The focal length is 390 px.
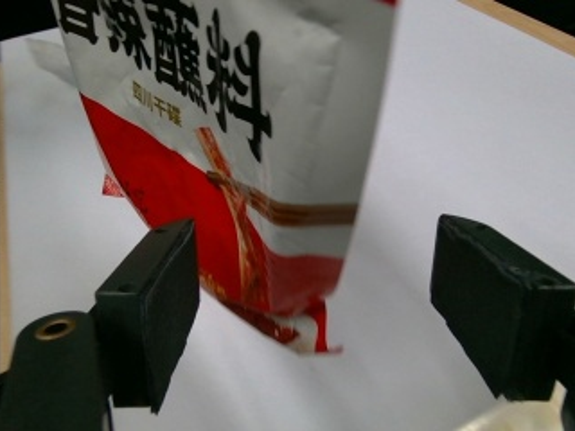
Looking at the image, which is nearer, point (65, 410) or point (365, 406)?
point (65, 410)

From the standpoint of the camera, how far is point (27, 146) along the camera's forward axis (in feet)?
1.05

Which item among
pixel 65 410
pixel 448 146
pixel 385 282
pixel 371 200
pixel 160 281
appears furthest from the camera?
pixel 448 146

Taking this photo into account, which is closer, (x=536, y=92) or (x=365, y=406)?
(x=365, y=406)

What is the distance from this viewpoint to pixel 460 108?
1.078ft

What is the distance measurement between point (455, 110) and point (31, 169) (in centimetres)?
34.6

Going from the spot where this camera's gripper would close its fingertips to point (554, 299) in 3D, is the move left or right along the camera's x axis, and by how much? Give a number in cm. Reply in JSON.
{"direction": "right", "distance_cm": 3.8}

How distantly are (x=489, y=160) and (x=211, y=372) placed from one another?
9.44 inches

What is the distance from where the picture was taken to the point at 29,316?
0.727 ft

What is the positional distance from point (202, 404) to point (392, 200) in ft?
0.56

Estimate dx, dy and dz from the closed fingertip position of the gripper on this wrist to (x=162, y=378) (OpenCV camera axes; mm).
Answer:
(-31, 24, -39)

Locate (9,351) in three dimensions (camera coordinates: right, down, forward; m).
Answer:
(-0.153, 0.075, 0.211)

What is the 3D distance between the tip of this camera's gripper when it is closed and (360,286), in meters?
0.12

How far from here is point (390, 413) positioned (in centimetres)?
18.0

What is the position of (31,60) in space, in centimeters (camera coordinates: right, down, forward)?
(-27.1, -16.5, 40.7)

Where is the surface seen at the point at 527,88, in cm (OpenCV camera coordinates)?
(21.1, -11.2, 34.3)

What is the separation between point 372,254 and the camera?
0.781 ft

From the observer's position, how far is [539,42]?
0.40 meters

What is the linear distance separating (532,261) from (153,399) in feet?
0.25

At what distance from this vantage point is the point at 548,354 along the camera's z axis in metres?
0.07

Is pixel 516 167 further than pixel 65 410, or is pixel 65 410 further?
pixel 516 167

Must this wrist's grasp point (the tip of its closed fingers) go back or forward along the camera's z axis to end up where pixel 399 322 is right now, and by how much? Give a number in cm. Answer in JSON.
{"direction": "forward", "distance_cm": 9.7}

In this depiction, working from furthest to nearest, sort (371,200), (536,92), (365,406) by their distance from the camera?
(536,92)
(371,200)
(365,406)

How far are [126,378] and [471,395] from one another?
0.565 feet

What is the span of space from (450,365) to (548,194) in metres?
0.15

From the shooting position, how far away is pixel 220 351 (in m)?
0.20

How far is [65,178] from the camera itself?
0.29 m
